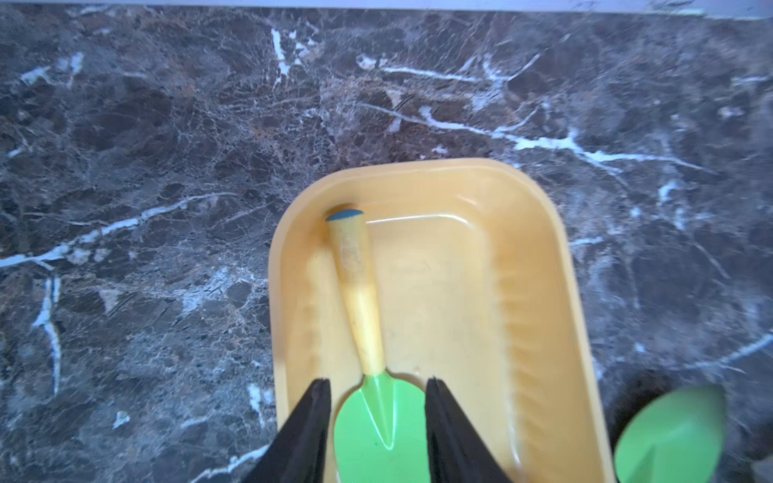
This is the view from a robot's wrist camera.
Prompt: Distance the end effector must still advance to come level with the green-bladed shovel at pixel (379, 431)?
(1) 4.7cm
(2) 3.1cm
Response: 1

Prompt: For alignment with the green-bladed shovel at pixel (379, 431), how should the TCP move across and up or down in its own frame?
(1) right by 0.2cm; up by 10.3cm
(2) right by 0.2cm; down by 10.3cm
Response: 2

